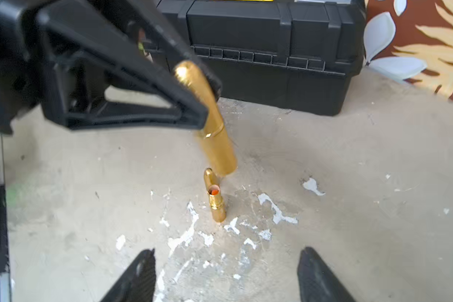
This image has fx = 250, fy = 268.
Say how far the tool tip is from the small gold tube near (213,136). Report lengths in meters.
0.065 m

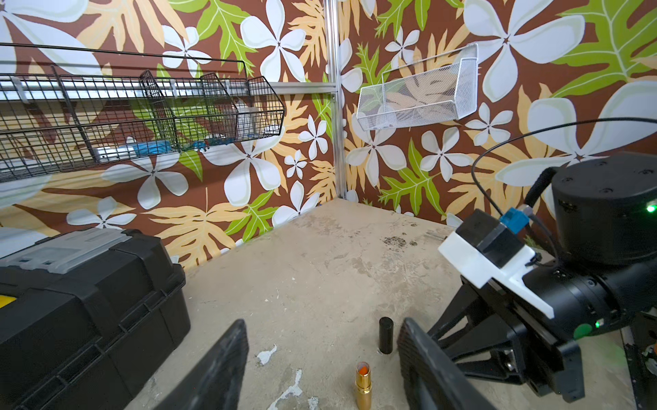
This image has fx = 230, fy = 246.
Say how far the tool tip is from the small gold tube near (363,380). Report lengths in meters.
0.219 m

